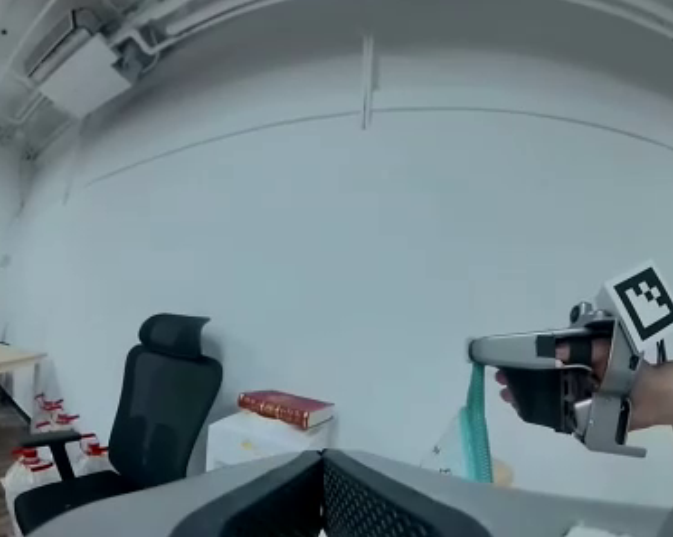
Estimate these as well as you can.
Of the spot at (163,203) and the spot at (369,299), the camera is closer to the spot at (369,299).
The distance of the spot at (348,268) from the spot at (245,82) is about 146 centimetres.
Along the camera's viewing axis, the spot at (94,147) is 203 centimetres out.
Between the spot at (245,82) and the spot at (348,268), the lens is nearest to the spot at (348,268).
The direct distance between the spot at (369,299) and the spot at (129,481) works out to 124 centimetres.
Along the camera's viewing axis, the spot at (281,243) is 114 centimetres out.
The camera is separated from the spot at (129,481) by 74 centimetres.
